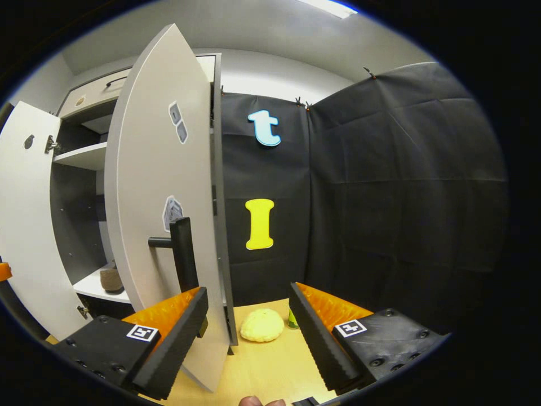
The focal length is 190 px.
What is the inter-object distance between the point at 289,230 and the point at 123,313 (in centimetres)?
103.7

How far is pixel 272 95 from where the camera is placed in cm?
114.7

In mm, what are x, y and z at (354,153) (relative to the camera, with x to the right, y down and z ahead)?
(460, -298, 874)

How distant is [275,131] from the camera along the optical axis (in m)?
1.112

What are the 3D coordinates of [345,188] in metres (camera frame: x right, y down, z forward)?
(0.421, -0.094, 0.944)

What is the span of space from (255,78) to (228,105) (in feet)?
1.422

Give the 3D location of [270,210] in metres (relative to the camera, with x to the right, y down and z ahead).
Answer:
(0.003, 0.048, 1.084)

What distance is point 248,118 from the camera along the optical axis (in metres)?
1.040

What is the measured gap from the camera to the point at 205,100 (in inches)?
12.25

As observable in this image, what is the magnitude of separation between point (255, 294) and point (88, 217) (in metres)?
1.051

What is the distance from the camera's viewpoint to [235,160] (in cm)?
100.5

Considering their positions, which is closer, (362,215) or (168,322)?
(168,322)

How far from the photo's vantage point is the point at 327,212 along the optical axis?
1077 millimetres

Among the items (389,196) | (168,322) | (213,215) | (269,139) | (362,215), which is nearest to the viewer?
(168,322)

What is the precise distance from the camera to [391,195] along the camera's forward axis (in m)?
0.688

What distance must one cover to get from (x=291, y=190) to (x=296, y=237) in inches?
13.66

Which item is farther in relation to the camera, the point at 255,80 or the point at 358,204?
the point at 255,80

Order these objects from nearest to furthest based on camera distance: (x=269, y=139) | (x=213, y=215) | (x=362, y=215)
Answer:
(x=213, y=215) → (x=362, y=215) → (x=269, y=139)

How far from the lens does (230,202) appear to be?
989 millimetres

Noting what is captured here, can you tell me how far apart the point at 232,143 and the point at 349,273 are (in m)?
1.080

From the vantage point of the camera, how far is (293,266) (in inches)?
45.17

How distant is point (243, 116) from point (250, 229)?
31.65 inches

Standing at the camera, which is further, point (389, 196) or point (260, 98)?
point (260, 98)
